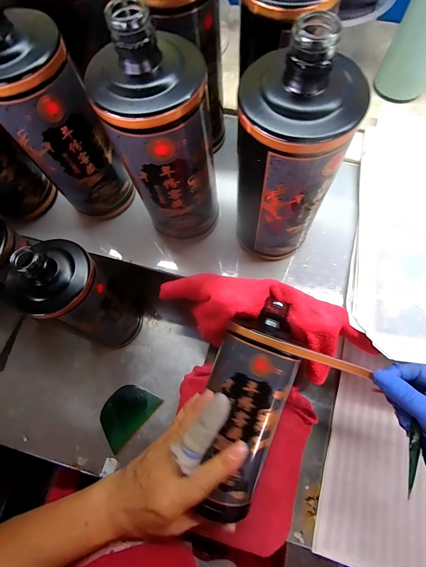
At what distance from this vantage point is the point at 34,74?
0.205m

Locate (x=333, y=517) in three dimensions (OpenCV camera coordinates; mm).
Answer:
(143, 276, 319)

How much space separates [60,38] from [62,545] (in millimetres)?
415

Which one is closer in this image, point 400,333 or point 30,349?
point 400,333

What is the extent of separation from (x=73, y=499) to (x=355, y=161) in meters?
0.482

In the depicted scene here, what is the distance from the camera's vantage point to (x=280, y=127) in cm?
16.5

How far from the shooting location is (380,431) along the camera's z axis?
35.3 centimetres

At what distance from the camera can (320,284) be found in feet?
1.002

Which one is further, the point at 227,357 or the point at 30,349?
the point at 30,349

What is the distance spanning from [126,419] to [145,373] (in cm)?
6.2

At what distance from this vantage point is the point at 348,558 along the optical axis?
11.97 inches

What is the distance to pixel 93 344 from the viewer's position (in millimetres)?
405

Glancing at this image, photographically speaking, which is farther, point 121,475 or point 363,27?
point 363,27

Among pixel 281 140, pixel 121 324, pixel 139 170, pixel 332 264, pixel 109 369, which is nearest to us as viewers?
pixel 281 140

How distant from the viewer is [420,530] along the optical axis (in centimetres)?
31.1

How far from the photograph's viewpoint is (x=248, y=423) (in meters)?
0.238

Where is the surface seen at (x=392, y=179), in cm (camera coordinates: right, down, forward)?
(21.6, -12.5, 33.2)

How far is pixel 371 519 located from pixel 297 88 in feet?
1.471

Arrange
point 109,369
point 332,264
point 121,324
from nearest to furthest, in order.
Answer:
point 332,264
point 121,324
point 109,369

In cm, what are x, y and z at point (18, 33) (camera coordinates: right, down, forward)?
(-13.6, -17.6, 20.2)

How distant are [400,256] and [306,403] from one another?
204 millimetres

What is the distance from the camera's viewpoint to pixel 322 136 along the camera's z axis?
0.161 m

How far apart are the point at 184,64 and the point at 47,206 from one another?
0.858 feet
